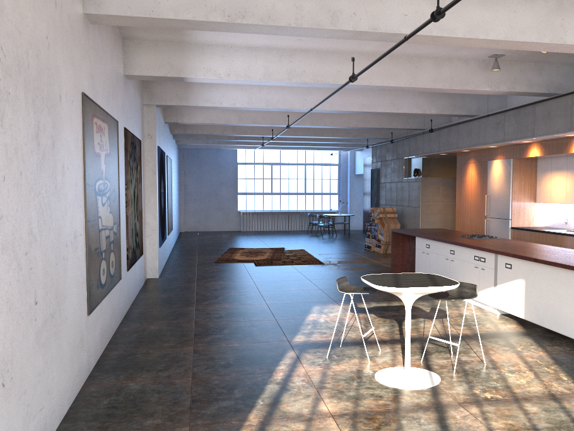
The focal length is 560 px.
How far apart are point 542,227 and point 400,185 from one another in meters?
5.59

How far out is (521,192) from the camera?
441 inches

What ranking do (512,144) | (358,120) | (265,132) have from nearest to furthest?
(512,144) → (358,120) → (265,132)

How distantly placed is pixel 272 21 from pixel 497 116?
21.8 ft

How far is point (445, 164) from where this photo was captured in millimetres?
15010

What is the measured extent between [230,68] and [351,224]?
56.2ft

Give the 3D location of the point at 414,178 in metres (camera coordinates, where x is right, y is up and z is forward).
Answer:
(3.50, 1.00, 15.15)

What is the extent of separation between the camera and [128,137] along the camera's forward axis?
874cm

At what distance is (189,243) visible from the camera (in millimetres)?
18779

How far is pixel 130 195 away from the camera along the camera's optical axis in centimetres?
895

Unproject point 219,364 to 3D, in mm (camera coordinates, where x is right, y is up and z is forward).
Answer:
(-687, -1531, 5757)

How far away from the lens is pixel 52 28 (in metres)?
4.35

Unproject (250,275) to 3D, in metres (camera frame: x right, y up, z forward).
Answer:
(-0.77, -1.26, 11.78)

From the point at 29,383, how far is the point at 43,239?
38.3 inches

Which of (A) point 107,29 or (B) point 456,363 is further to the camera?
(A) point 107,29

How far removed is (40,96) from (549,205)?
33.3ft

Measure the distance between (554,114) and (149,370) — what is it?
7466mm

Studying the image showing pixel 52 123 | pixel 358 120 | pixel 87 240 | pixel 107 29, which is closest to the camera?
pixel 52 123

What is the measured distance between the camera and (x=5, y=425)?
10.4 ft

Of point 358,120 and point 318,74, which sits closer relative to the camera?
point 318,74

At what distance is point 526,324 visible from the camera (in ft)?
23.8

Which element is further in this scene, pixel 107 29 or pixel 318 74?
pixel 318 74

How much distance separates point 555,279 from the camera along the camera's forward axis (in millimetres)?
6470
